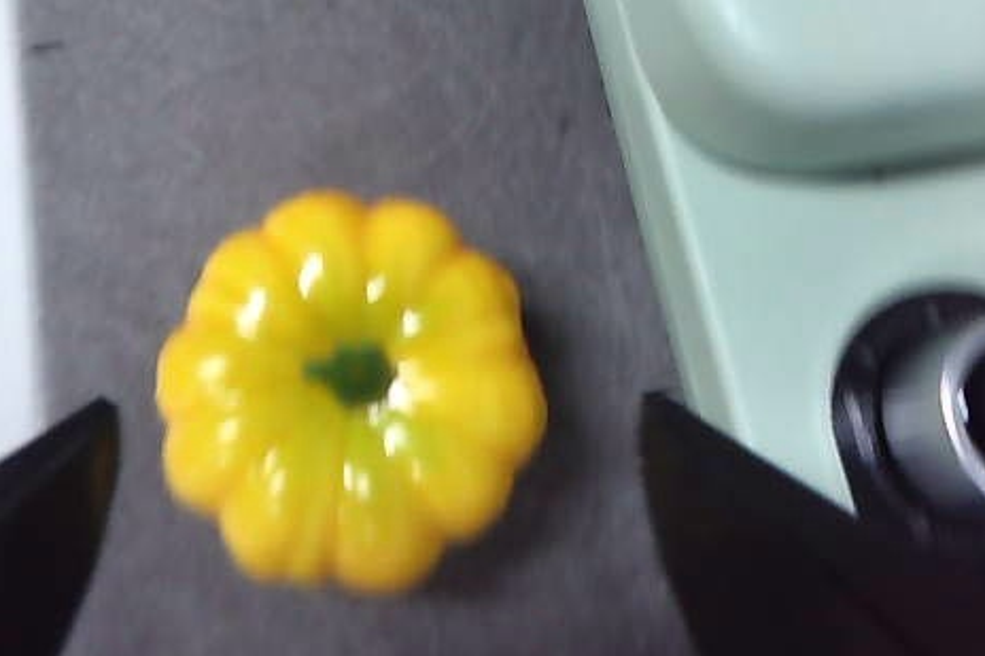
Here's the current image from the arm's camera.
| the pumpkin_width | 7.5cm |
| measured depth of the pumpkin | 18.9cm |
